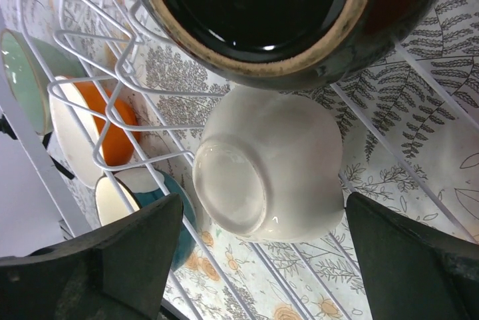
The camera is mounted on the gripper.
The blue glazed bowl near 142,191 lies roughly 13.5 centimetres from the fingertips.
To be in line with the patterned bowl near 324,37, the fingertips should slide 1.5 centimetres right.
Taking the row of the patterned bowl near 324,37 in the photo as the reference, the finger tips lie below it.
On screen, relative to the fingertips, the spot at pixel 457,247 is lower.
